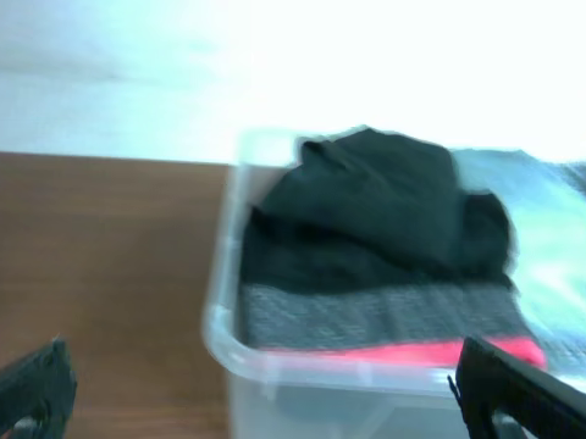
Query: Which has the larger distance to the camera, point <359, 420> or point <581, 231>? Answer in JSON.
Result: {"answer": "point <581, 231>"}
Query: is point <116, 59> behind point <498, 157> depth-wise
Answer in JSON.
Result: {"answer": true}
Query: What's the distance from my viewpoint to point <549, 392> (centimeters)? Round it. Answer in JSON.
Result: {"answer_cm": 7}
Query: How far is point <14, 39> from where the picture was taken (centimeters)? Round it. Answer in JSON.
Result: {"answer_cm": 48}
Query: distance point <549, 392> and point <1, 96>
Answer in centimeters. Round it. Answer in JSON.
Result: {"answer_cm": 66}
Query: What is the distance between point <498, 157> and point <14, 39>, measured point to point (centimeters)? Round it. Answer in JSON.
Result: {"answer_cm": 58}
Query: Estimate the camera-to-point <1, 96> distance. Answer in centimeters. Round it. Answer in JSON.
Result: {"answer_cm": 52}
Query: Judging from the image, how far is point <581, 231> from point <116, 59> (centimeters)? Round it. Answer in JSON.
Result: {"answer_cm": 55}
